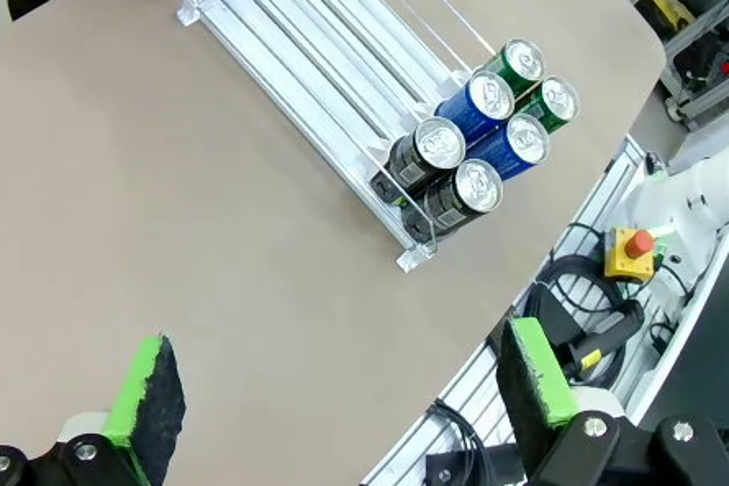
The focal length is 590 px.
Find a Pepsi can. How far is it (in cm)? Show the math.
Location: (518, 144)
Edges: (496, 130), (526, 169)
Apparent size = √((526 − 496)² + (169 − 130)²) = 49 px
True size ≈ 4.8 cm
Depth = focal length × true size / apparent size = 590 × 4.8 / 49 = 57.8 cm
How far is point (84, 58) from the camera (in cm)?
59.5
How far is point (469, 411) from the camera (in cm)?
73.7
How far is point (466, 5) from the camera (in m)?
0.78
